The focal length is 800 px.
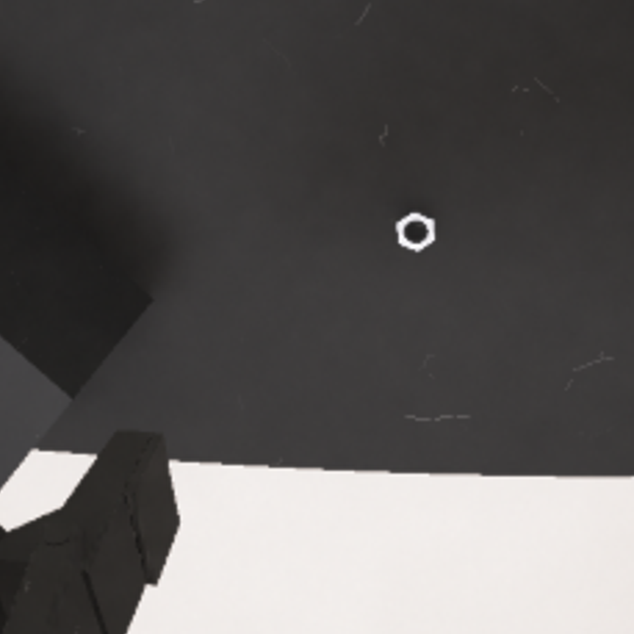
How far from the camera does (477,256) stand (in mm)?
219

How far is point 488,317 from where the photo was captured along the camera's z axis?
226mm

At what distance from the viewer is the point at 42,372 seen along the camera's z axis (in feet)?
0.595

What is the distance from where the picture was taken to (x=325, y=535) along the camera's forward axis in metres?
0.269

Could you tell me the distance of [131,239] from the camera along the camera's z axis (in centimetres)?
23.2

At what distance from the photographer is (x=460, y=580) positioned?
27.0cm

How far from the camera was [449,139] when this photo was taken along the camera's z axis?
208mm
